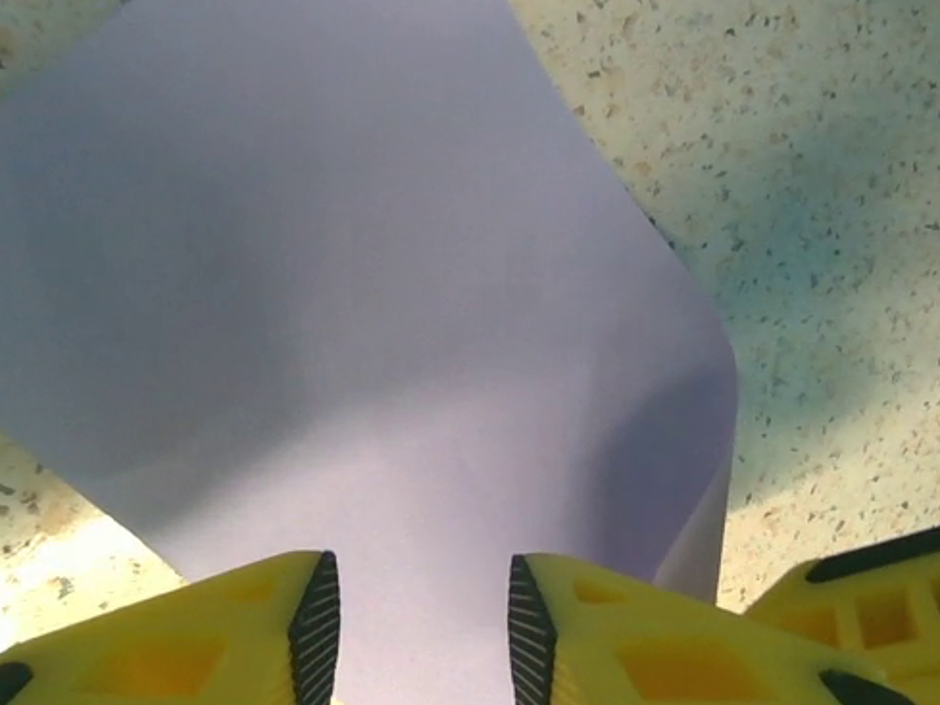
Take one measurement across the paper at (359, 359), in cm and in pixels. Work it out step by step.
True size ≈ 10.2 cm
Endpoints: (136, 532), (608, 166)
Size in pixels = √((608 − 136)² + (532 − 166)²) = 597 px
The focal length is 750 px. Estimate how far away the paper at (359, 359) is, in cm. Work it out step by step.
Distance from the camera = focal length × true size ÷ size in pixels = 750 × 10.2 ÷ 597 = 12.8 cm
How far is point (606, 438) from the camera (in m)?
0.149
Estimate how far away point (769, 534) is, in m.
0.180
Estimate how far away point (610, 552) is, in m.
0.155
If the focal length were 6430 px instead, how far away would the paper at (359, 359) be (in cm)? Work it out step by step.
Distance from the camera = focal length × true size ÷ size in pixels = 6430 × 10.2 ÷ 597 = 109.9 cm
